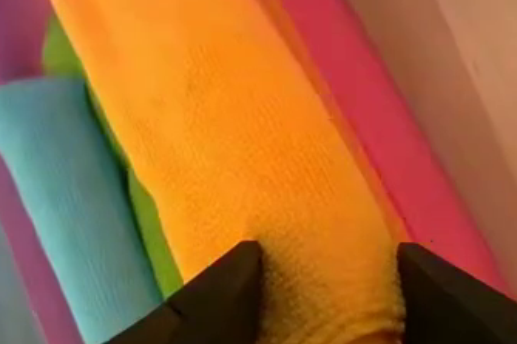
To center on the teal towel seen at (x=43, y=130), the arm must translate left.
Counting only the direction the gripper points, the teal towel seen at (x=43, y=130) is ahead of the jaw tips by 8.8 centimetres.
